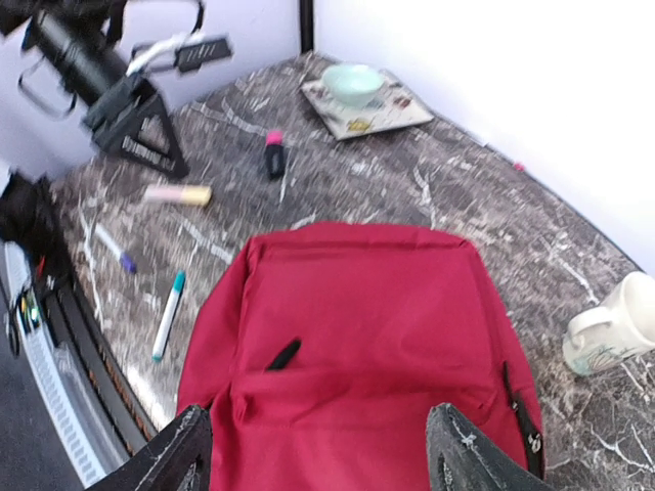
| fingertip distance (the white mug seen at (614, 327)) | 37.1 centimetres |
